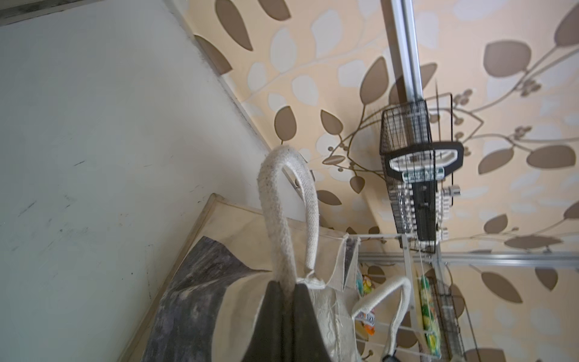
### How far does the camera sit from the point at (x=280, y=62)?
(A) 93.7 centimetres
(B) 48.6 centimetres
B

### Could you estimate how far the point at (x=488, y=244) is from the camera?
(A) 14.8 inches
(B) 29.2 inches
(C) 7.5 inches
B

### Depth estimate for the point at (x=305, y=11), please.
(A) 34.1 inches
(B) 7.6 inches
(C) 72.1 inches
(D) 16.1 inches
D

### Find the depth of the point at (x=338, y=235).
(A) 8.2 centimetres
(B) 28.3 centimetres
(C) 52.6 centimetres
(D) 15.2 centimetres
B

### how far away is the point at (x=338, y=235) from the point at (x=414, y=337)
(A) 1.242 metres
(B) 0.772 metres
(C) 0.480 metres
B

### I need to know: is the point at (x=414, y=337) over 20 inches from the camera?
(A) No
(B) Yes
B

